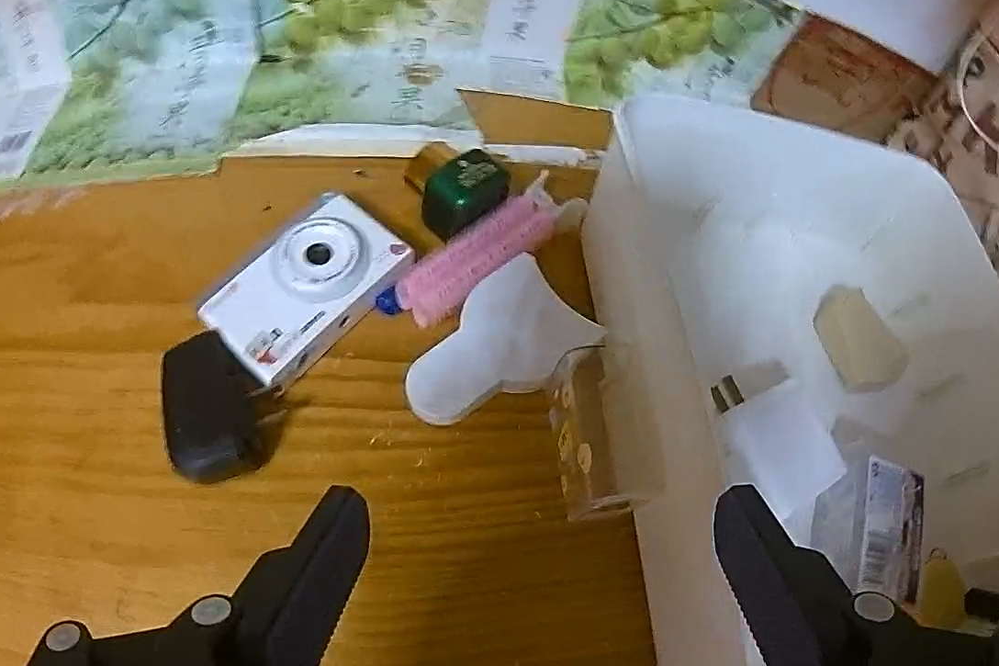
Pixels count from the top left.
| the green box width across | 1.6 in |
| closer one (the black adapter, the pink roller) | the black adapter |
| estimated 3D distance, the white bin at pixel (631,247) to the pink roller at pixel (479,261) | 2.8 in |
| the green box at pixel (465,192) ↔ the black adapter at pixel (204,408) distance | 5.8 in |
